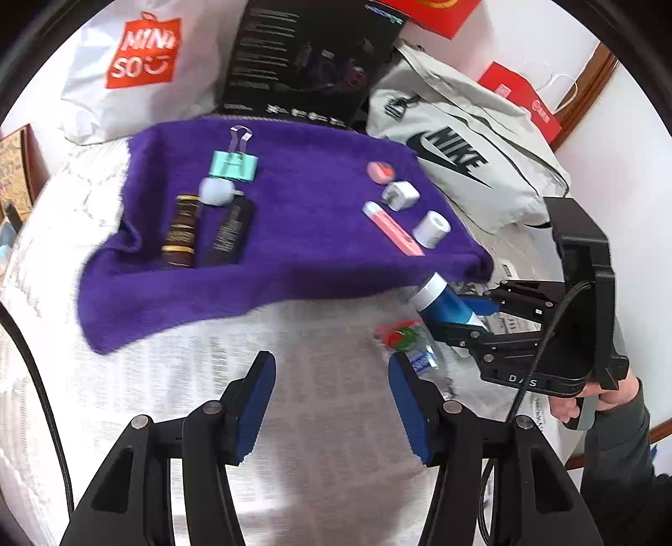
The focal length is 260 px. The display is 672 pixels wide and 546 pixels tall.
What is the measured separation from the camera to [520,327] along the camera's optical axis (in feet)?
0.904

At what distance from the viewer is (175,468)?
102mm

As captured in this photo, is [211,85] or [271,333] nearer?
[271,333]

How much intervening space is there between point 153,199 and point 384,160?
28.7 centimetres

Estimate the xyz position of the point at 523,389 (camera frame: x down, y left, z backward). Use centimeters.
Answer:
(6.0, -11.8, -11.9)

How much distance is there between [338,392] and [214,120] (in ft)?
0.952

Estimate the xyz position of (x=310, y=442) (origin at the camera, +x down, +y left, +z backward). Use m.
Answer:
(0.093, 0.014, -0.140)

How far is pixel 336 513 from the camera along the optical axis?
0.116 m

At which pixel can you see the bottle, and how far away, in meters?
(445, 300), 0.196 meters

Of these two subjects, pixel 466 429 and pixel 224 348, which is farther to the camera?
pixel 224 348

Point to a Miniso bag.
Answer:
[138,63]

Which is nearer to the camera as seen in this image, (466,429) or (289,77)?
(466,429)

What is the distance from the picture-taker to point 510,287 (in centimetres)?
19.8

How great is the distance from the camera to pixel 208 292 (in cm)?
14.0

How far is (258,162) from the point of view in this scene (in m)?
0.243

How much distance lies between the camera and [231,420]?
70 millimetres

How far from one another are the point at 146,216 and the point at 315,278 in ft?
0.465

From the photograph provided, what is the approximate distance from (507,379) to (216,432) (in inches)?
6.47

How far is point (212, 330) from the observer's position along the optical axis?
15.5cm
